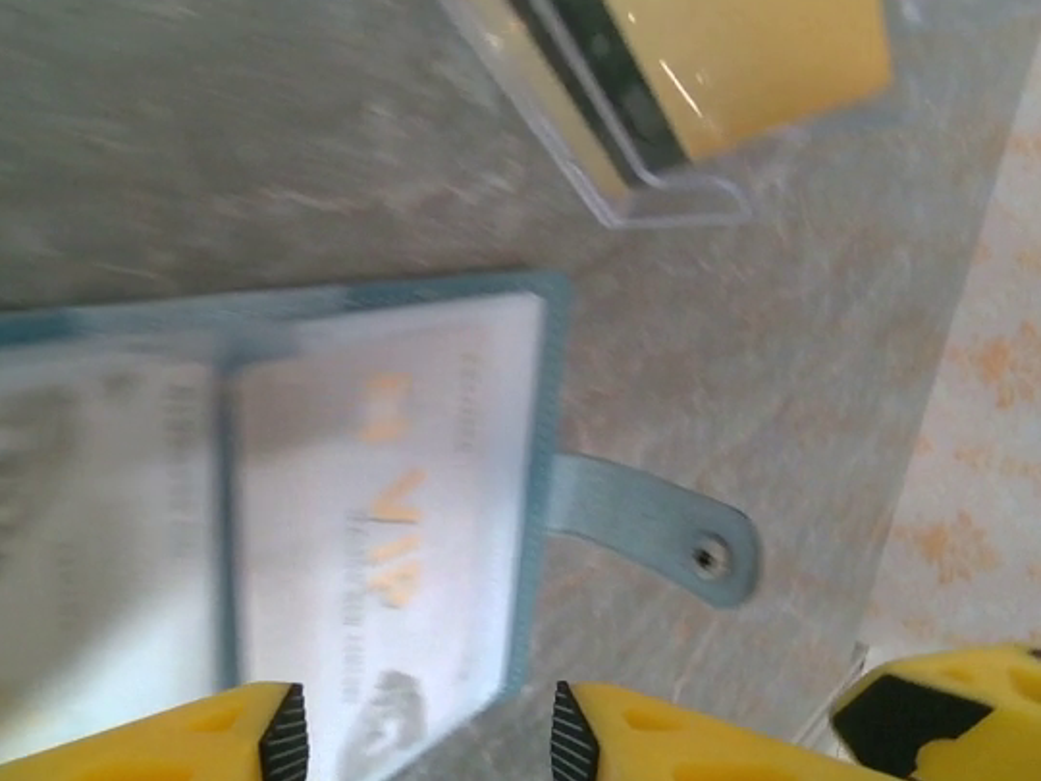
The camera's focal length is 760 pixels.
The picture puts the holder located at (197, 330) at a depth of 10.1 cm.
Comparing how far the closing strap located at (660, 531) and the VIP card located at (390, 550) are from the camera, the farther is the closing strap.
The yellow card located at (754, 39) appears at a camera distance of 13.0 cm.
